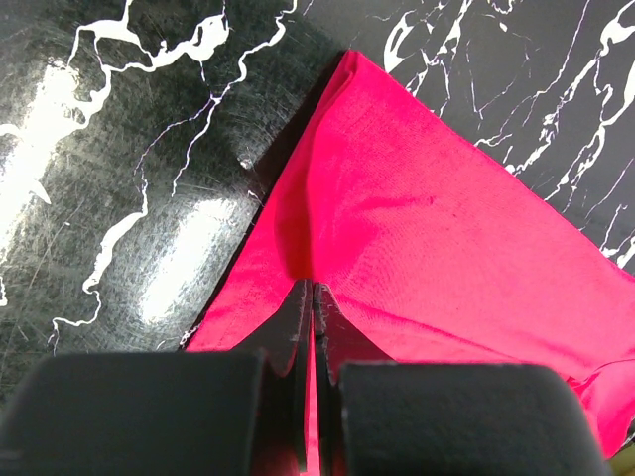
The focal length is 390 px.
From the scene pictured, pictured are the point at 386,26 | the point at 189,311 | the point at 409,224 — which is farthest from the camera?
the point at 409,224

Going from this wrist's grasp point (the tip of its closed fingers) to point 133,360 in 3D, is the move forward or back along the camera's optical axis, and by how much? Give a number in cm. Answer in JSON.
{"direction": "back", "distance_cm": 11.4}

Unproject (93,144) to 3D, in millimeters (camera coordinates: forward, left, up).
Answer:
(160, 94, 41)

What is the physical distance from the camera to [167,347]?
0.705ft

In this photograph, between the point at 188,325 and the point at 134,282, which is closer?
the point at 134,282

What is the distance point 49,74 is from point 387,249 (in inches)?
7.19

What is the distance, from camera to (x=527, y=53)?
0.22 metres

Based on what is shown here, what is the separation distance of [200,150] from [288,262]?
0.240 feet

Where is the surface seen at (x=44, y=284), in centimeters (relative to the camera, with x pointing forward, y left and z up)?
(17.7, 12.7, -2.0)

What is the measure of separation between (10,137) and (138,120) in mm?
47

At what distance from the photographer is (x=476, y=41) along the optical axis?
0.20 metres

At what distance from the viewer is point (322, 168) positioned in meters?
0.19

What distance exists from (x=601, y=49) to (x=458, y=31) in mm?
108

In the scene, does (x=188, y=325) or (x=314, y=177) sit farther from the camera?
(x=188, y=325)

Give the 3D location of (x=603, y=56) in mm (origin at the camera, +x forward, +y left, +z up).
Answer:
(236, -176, 115)

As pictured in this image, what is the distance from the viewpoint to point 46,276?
176mm

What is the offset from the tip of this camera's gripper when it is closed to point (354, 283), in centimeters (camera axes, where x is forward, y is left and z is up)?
(8.6, -2.4, -0.6)

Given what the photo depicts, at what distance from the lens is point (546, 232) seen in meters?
0.28

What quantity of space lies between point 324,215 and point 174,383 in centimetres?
17.2

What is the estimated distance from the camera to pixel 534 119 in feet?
0.78

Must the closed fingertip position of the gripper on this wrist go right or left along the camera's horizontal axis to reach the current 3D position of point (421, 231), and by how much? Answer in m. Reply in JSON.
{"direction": "right", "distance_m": 0.065}

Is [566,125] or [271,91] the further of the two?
[566,125]

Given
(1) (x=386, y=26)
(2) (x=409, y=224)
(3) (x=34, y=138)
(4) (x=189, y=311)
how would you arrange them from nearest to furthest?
(3) (x=34, y=138), (1) (x=386, y=26), (4) (x=189, y=311), (2) (x=409, y=224)

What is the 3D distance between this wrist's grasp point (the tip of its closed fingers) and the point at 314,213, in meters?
0.06

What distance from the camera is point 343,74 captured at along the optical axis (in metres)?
0.18

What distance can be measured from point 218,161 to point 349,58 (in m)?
0.08

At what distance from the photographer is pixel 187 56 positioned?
0.16 metres
